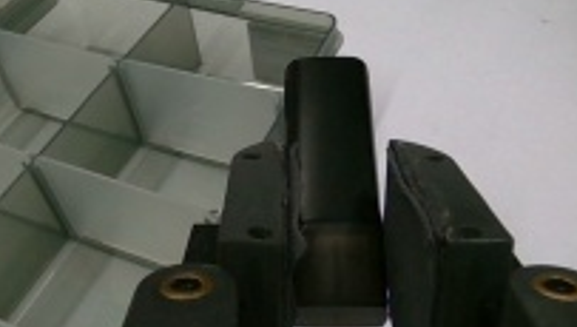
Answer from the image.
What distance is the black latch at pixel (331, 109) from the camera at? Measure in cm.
About 11.5 cm.
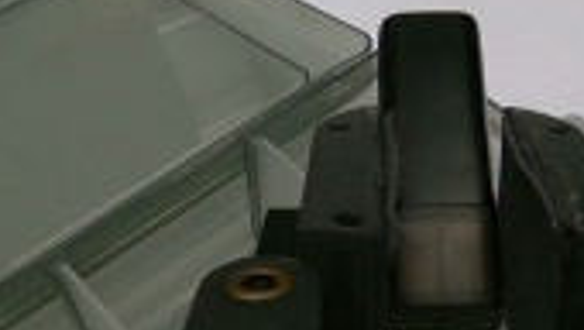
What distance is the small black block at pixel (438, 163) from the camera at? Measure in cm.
About 11.8 cm.
